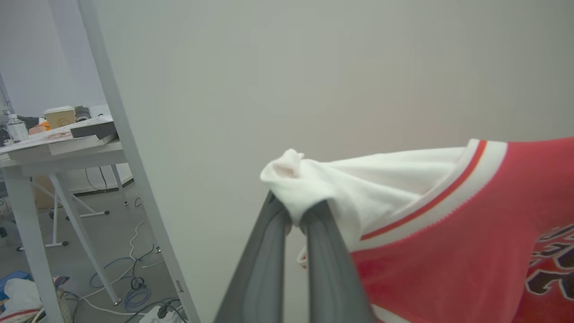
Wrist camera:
Estimate depth: pixel <276, 61>. I need it in millimeters. No need to be exact.
That's 296 millimeters.
Estimate depth: pixel <369, 66>. I need it in millimeters. No need to be exact.
That's 305 millimeters.
Estimate depth: pixel <254, 17>. I need it in millimeters. No need to be exact.
That's 287 millimeters.
